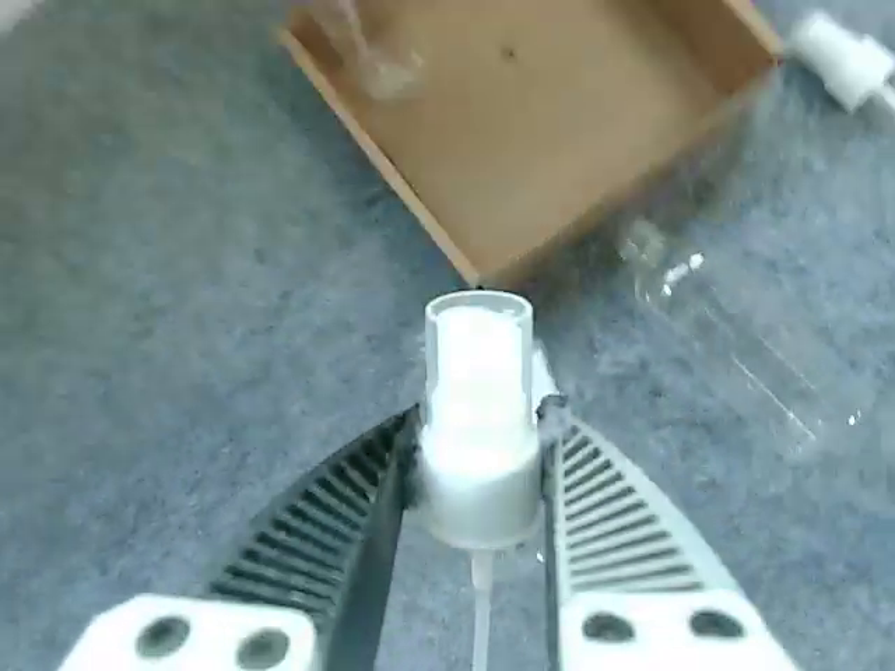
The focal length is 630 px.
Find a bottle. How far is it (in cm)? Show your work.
Location: (765, 362)
Edges: (634, 221), (845, 444)
Size in the image = √((845 - 634)² + (444 - 221)²) = 307 px
True size ≈ 12.9 cm
Distance = focal length · true size / size in the image = 630 · 12.9 / 307 = 26.5 cm
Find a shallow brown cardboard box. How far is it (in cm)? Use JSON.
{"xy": [551, 105], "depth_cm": 29.9}
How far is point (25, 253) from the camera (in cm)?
35.1
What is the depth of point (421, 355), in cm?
30.3
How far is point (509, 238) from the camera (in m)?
0.30
